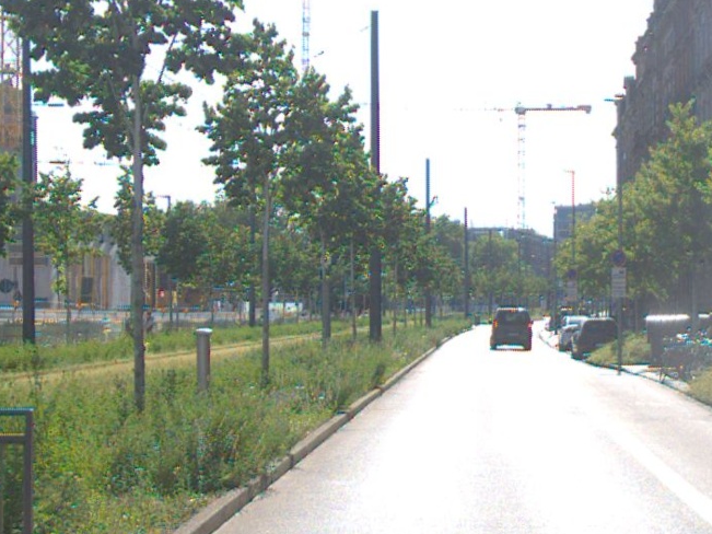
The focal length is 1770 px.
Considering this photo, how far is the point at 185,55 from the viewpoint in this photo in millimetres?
16410

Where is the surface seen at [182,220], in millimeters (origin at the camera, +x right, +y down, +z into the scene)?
(-7425, -1880, 77288)

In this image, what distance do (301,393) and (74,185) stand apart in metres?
32.3

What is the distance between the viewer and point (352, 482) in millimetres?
16362

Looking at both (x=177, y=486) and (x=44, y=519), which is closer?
(x=44, y=519)

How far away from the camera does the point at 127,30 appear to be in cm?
1684

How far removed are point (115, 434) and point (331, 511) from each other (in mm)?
2745

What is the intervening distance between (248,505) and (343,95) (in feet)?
42.0

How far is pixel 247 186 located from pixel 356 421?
396 centimetres

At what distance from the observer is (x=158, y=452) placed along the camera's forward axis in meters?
14.1

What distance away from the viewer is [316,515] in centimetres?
1359

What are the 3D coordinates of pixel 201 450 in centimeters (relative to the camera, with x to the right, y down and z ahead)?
(-126, 145, 1476)

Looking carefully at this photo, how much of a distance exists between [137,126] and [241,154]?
9.53m

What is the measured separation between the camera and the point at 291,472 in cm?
1721

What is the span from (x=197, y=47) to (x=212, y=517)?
5.46 m

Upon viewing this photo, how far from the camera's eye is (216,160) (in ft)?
87.7

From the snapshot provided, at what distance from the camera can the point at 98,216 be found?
188 feet

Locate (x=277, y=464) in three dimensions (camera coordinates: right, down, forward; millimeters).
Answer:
(-699, 1688, 15962)

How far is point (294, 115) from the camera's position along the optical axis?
26.1m
